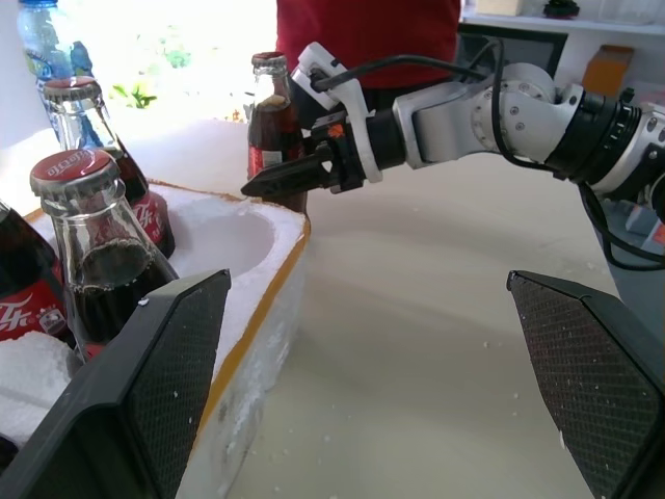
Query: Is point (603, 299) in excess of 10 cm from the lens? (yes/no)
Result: no
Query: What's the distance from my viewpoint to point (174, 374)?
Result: 6.9 cm
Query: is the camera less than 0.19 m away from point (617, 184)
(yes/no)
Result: no
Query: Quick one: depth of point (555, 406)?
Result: 8.2 cm
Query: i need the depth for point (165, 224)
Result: 27.6 cm
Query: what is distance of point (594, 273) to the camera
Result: 38.4 cm
